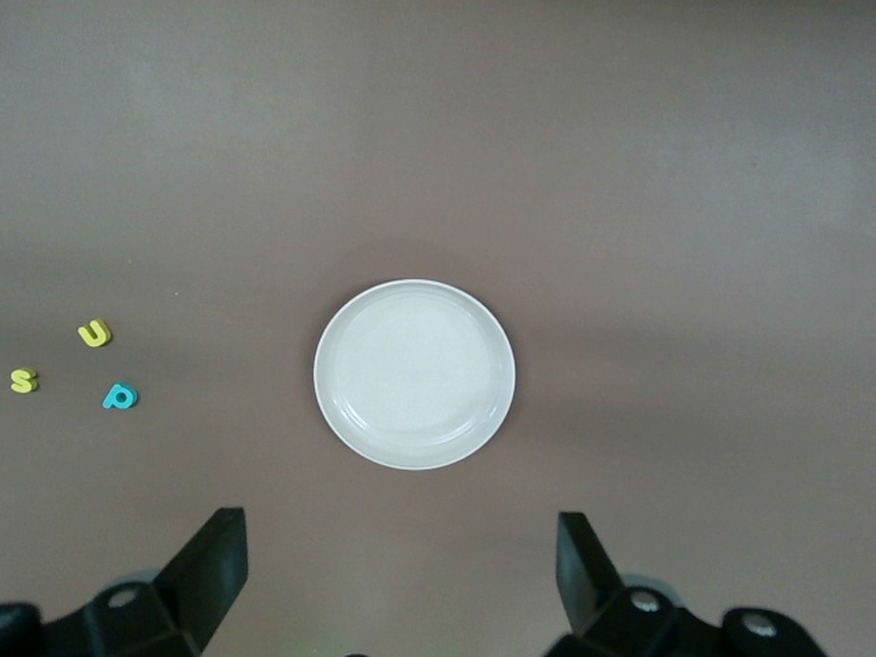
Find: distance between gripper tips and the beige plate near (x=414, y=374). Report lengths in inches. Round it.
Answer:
15 inches
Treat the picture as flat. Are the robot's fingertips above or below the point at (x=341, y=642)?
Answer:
above
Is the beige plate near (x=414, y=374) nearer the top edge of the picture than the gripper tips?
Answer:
yes
